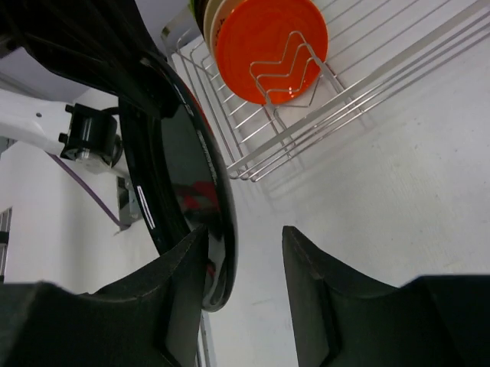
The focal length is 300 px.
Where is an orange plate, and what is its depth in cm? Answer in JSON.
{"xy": [256, 30], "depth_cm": 36.9}
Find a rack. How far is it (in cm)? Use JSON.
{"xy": [387, 43], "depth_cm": 40.5}
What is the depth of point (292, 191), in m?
0.412
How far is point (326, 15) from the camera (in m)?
0.465
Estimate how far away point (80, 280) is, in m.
0.562
